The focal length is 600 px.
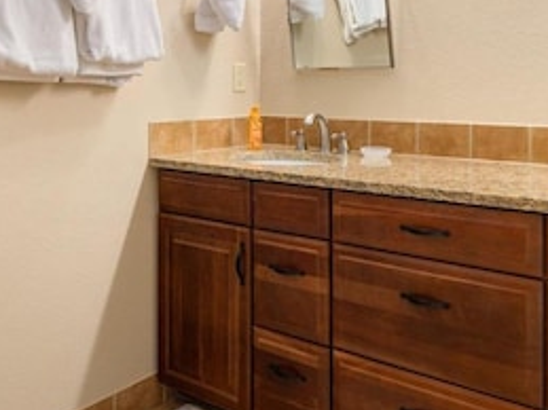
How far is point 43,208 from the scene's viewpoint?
6.11ft

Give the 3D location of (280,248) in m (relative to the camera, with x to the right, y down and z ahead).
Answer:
(0.02, 0.12, 1.80)

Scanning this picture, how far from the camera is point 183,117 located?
224 cm

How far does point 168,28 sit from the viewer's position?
2.15m

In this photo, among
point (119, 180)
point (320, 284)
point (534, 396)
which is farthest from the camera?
point (119, 180)

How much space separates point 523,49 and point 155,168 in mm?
1298

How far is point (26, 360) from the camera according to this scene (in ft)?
6.19

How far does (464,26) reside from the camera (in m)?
1.98

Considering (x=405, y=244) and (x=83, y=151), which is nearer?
(x=405, y=244)

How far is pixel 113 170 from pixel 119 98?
24cm

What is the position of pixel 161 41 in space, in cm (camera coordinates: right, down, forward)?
(-36, -54, 197)

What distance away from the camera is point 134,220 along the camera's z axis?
6.92ft

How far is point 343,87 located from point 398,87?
0.23 m

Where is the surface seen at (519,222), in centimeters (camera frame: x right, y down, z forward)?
(56, 4, 134)

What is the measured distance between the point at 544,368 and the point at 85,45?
1.48 metres

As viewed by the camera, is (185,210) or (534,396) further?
(185,210)

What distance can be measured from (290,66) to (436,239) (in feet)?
3.99

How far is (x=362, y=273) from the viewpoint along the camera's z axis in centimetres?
163

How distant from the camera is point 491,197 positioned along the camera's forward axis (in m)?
1.36

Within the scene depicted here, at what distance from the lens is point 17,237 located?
5.97 ft

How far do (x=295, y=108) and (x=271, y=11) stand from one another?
1.40ft

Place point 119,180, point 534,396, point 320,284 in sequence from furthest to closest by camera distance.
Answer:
point 119,180 → point 320,284 → point 534,396
